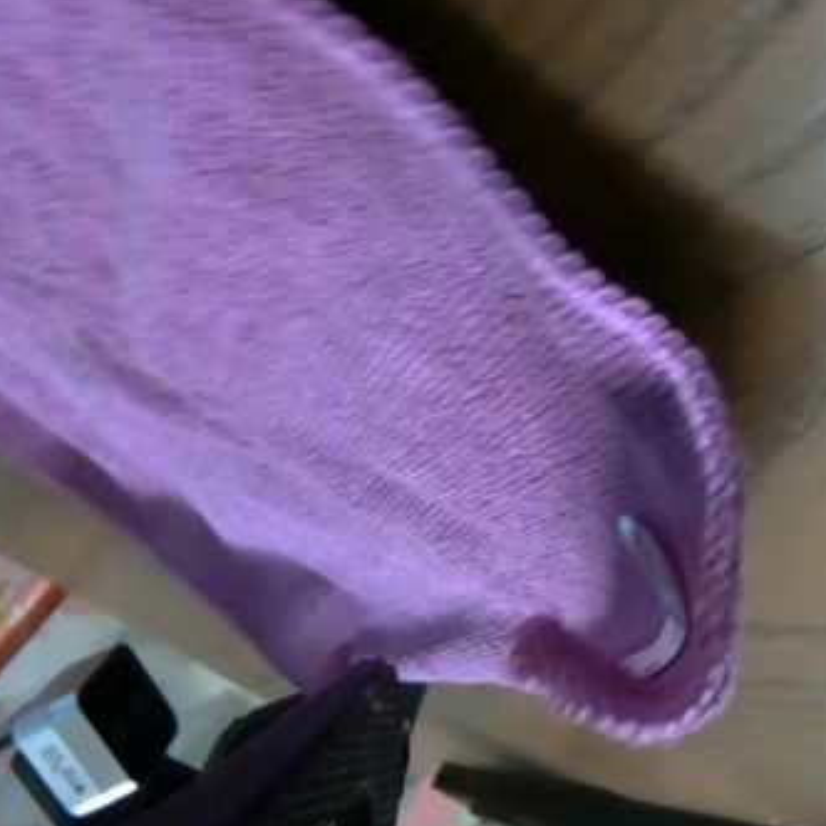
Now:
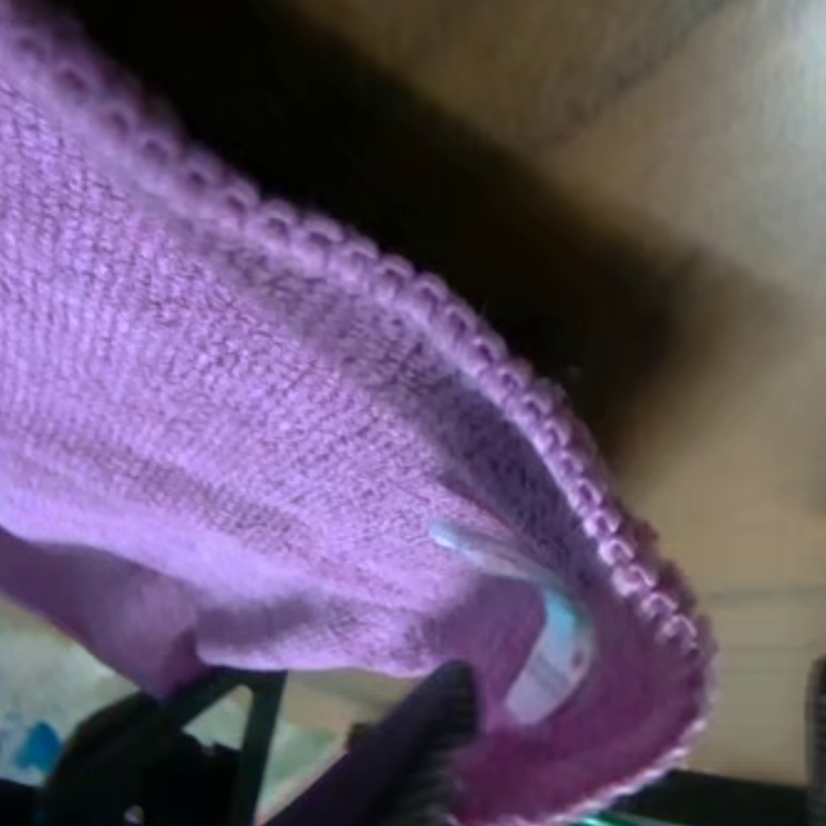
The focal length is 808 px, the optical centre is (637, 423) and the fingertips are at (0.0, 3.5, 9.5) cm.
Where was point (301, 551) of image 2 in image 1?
[484, 565]
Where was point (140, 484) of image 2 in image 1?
[369, 494]
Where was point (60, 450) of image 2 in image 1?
[315, 461]
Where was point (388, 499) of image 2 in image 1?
[578, 520]
